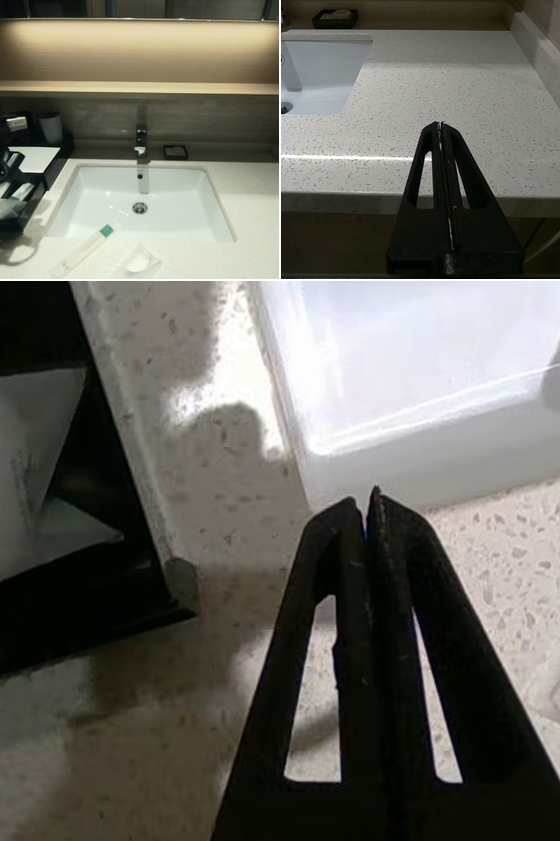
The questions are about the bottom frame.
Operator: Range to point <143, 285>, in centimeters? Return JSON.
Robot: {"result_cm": 24.9}
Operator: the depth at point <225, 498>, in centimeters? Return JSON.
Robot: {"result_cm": 26.6}
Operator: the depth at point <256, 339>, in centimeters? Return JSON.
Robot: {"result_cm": 25.9}
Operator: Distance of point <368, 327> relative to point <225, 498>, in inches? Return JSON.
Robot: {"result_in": 3.6}
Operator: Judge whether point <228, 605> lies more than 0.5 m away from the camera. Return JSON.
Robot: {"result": false}
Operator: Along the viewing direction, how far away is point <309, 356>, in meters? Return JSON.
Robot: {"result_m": 0.296}
